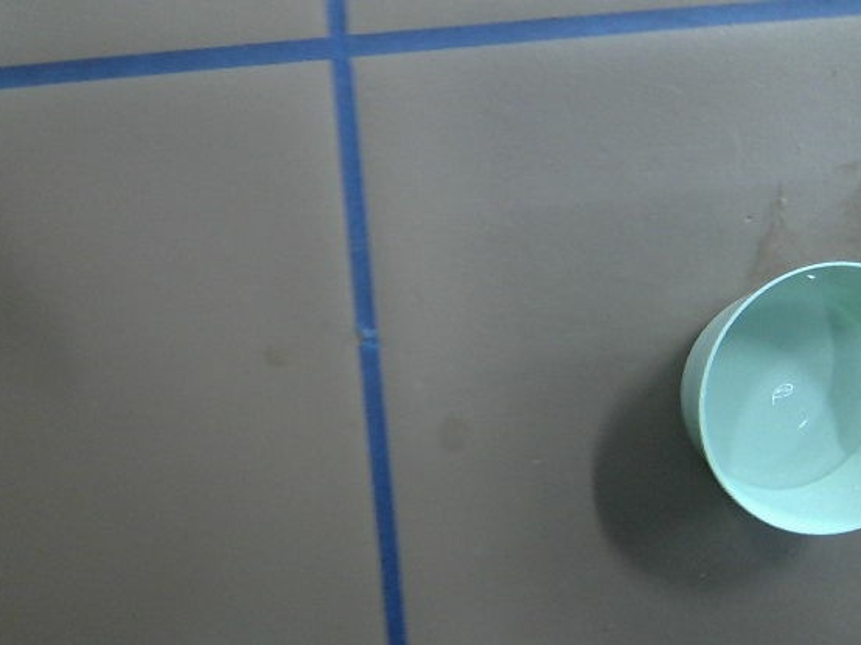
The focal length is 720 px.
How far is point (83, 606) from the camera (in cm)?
34.5
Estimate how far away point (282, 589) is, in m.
0.35
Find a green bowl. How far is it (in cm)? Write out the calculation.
Pixel: (796, 397)
Opposite edges: (788, 272), (788, 530)
Span in the image = 530 - 272 = 258 px
Physical span ≈ 12.0 cm
Depth = focal length · physical span / span in the image = 720 · 12.0 / 258 = 33.5 cm
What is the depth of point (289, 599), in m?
0.35
